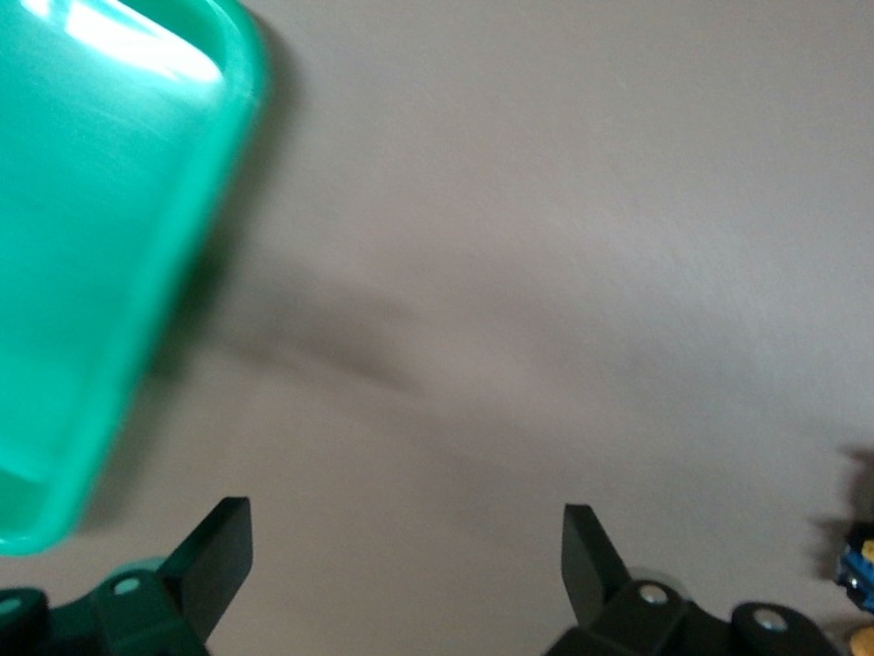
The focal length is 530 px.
Query: Along the approach direction, how far must the gripper still advance to reach the green tray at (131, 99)? Use m.
Result: ~0.053 m.
Query: Camera view: the green tray left or right of the gripper?
Result: Left.
Query: From the hand camera, give the green tray's vertical offset from the gripper centerline. Use m.
Result: 0.150 m up.
